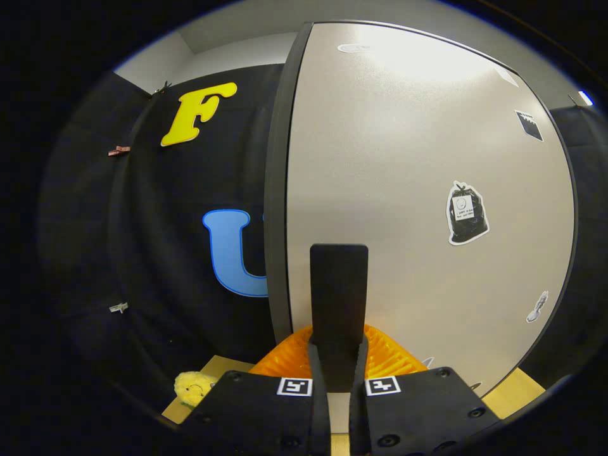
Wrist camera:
sensor-to-spot at (247,187) distance - 24 in
true distance the spot at (199,111) to the spot at (408,282) - 34 in
the spot at (221,296) distance from lens - 23 in
the spot at (199,111) z distance from camera - 23 in
the spot at (213,149) depth - 23 in
viewer distance to the spot at (209,249) - 24 in
camera range to the spot at (169,169) - 23 in
the spot at (408,282) z-depth - 5 in
